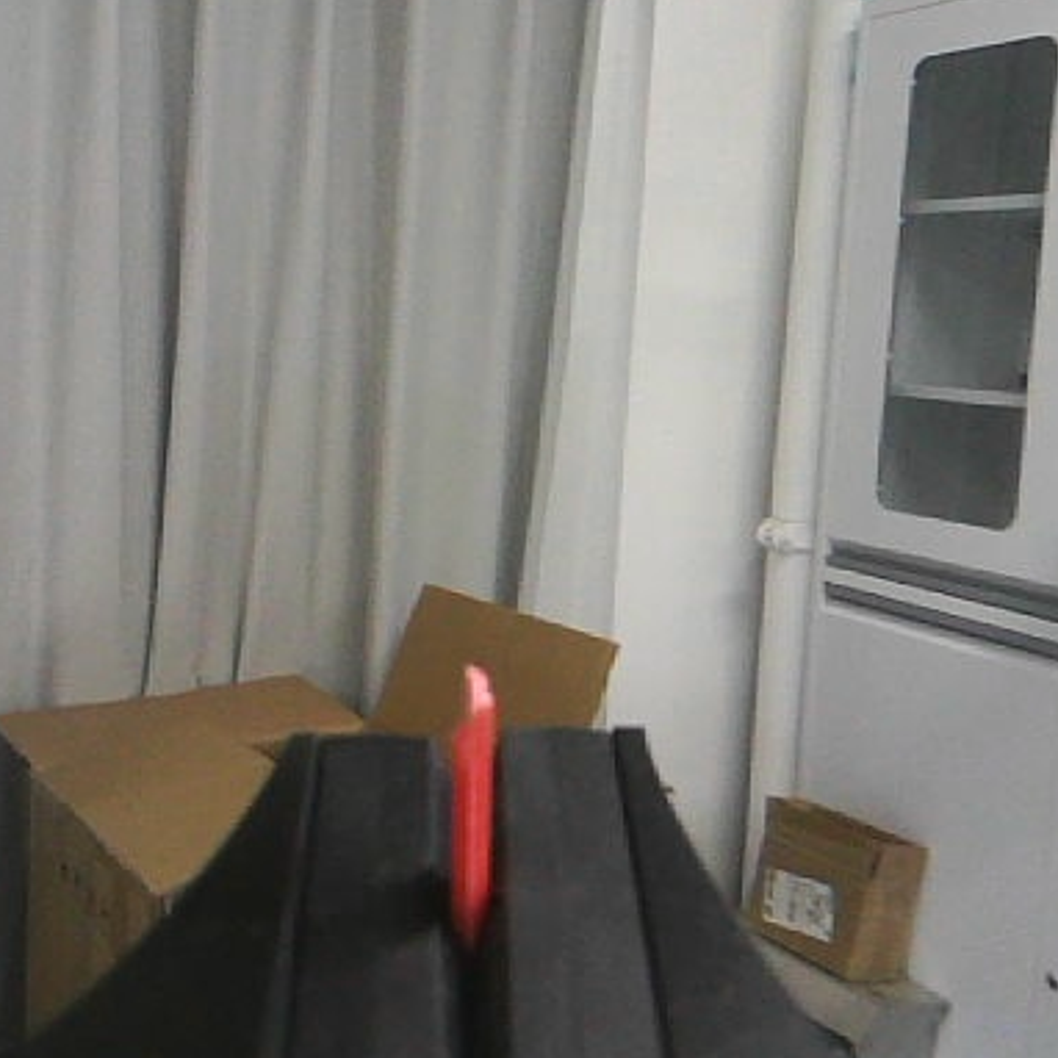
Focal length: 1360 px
Please compute the straight-line distance between the small box and the white cabinet.
0.62 m
Estimate the small box's real width, not how big it looks in the image.
0.22 m
Which of these two is further from the camera: the small box, the red spoon?
the small box
